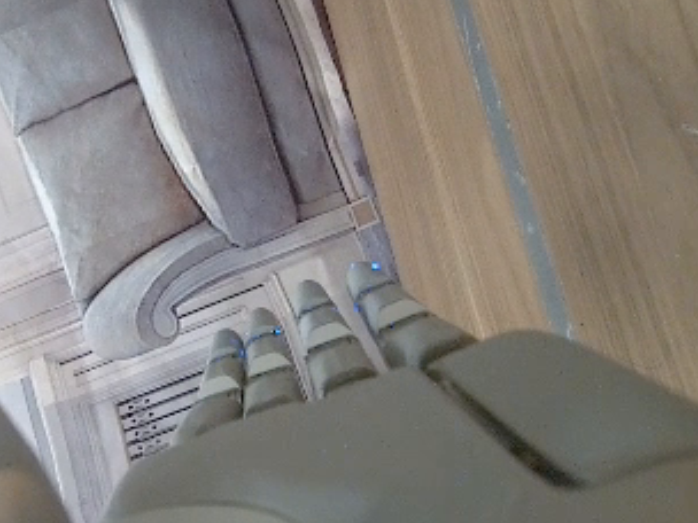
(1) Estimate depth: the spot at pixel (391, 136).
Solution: 455 mm.
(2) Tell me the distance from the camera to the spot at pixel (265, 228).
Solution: 527 mm.
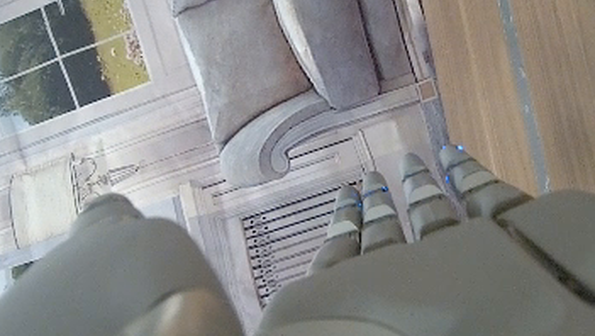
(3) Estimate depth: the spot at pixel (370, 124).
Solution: 524 mm.
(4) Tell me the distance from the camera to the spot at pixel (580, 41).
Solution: 170 mm.
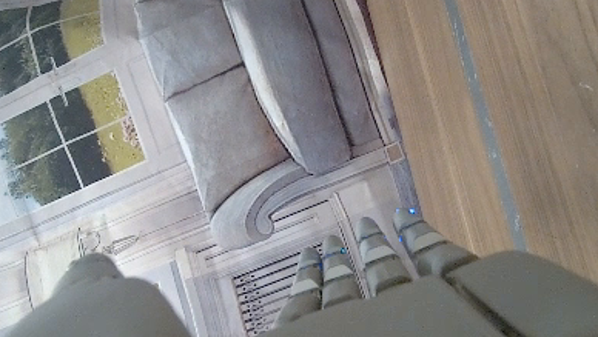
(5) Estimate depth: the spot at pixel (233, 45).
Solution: 576 mm.
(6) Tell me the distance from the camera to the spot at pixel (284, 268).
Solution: 519 mm.
